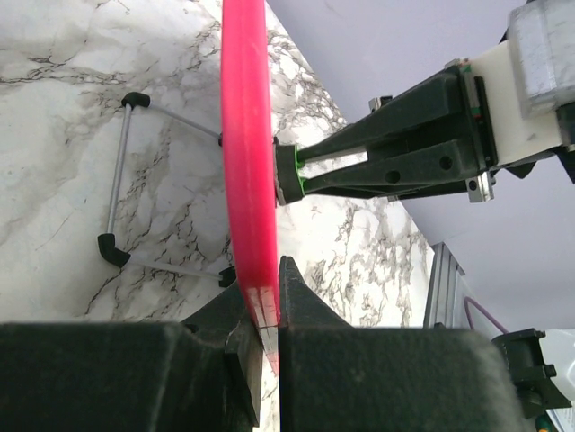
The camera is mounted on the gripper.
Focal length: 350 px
Figure out the depth difference between the spot at pixel column 521, row 248 and the closer spot at pixel column 491, row 85
Give it in mm. Roughly is fine.
485
Figure out the depth difference between the spot at pixel column 483, row 254 and the closer spot at pixel column 115, row 250
Give it in mm. Roughly is fine.
457
Figure out the depth difference between the spot at pixel column 376, row 31 and the closer spot at pixel column 203, row 302
Give it in mm. Roughly is fine.
286
Please report the distance between the lens and the spot at pixel column 517, row 303. Give it in mm. Roughly is fine.
727
Say how far the spot at pixel column 517, row 303 is from the spot at pixel column 115, row 250. Give it in mm. Roughly is fine.
784
In the actual world, the spot at pixel column 521, row 248 is how far from the spot at pixel column 203, row 302? Give it in mm. Roughly is fine.
638
Find the distance between the spot at pixel column 483, row 254 and the spot at pixel column 491, row 85. Give it in mm. Roughly is fine.
611
